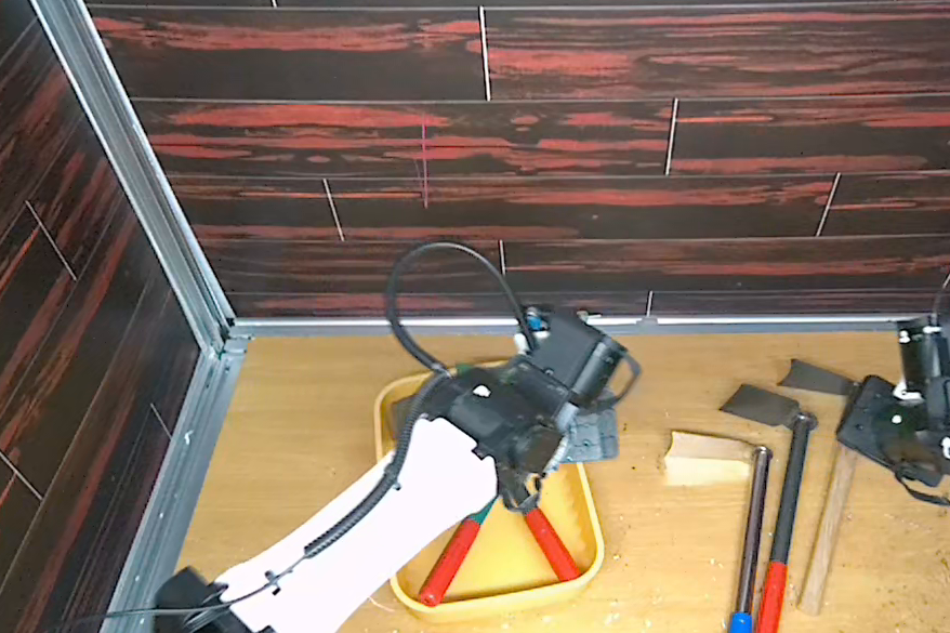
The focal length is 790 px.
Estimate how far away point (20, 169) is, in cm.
82.2
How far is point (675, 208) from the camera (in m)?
1.07
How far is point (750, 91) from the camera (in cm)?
95.2
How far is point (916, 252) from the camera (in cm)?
116.2
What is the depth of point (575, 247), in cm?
114.4
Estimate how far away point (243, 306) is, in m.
1.26
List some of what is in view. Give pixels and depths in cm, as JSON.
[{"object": "dark hoe red grip", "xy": [742, 399], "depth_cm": 106.9}]
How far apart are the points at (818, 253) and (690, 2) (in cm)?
42.6
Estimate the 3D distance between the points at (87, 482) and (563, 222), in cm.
68.8
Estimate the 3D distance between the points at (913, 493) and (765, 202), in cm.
57.1
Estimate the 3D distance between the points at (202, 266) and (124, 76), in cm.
29.9
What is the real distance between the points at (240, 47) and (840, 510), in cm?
90.6
